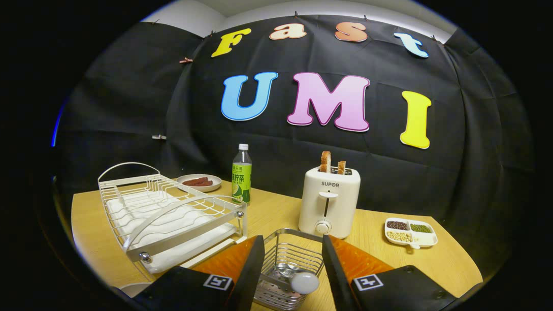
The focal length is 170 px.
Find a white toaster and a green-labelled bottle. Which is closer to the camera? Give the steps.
White toaster: pixel (330, 193), depth ≈ 32.8 cm
Green-labelled bottle: pixel (242, 163), depth ≈ 46.9 cm
Compare the depths: 32.8 < 46.9
Closer: white toaster
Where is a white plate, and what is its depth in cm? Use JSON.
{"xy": [188, 177], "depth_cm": 64.2}
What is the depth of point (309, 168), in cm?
70.9
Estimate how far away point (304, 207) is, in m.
0.36
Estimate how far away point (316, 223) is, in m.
0.34
